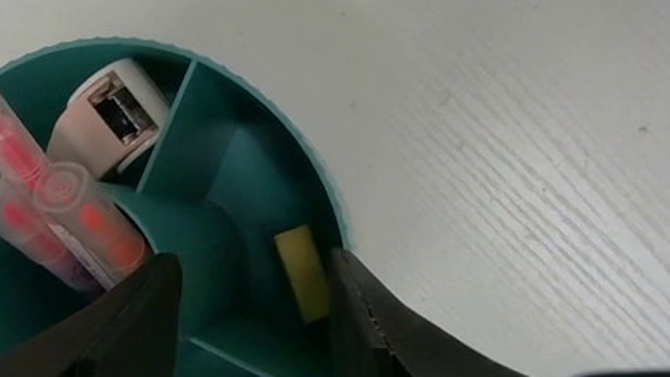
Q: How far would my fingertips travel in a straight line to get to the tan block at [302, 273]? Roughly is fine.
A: About 7 centimetres straight-line.
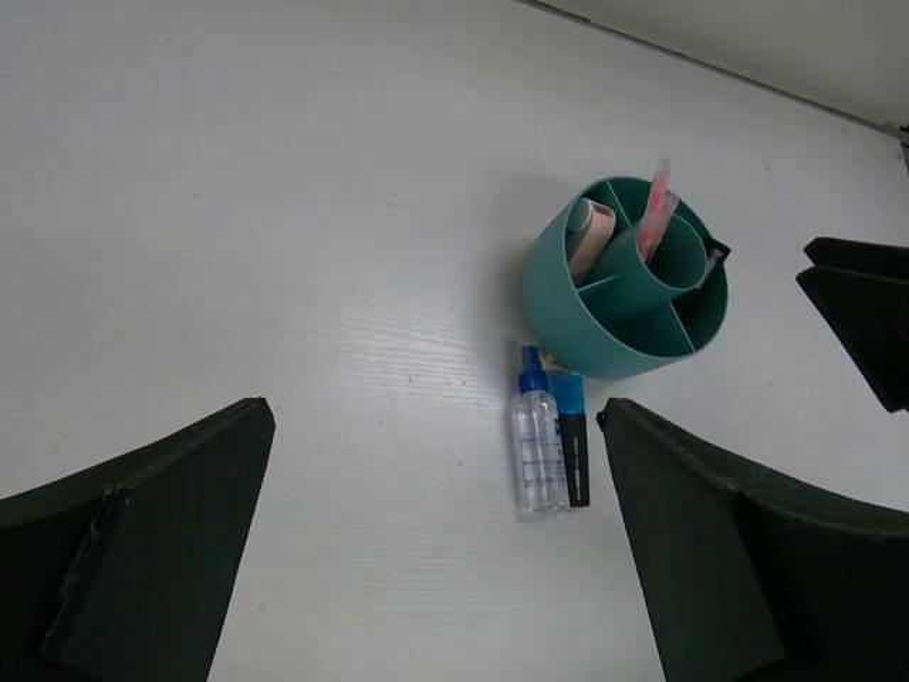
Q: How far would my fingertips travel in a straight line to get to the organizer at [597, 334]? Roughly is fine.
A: About 27 centimetres straight-line.
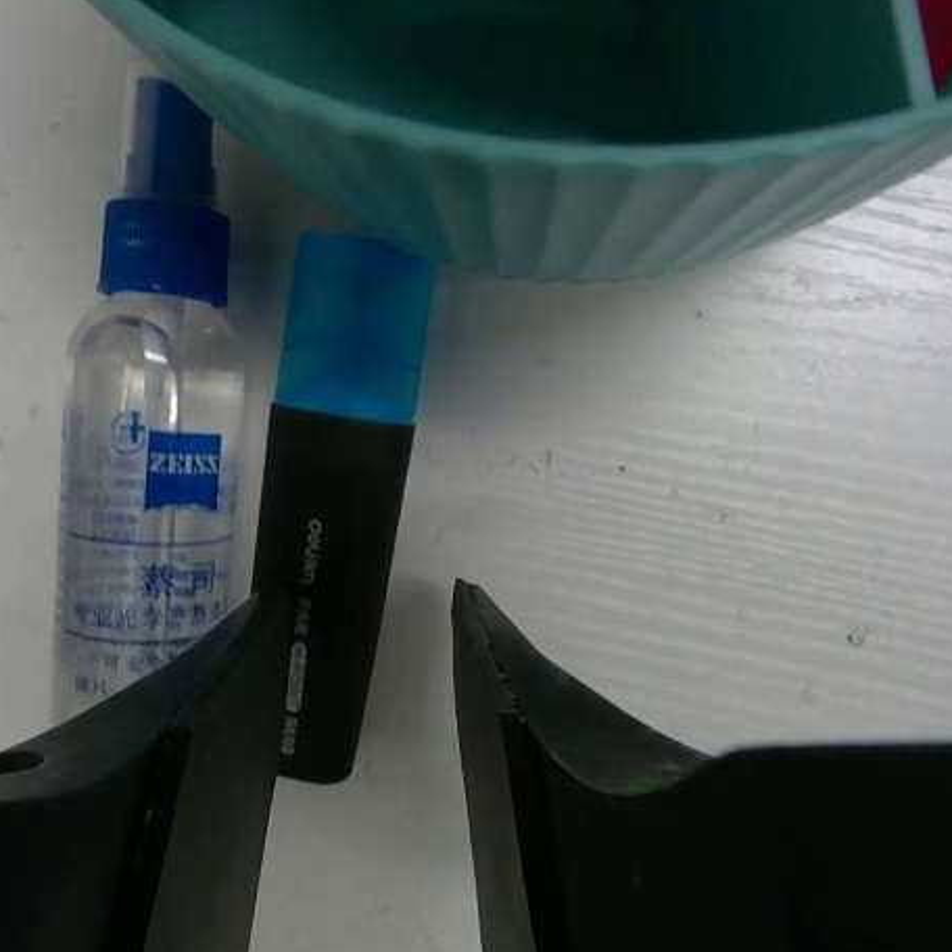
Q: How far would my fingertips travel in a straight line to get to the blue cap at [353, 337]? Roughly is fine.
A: About 5 centimetres straight-line.
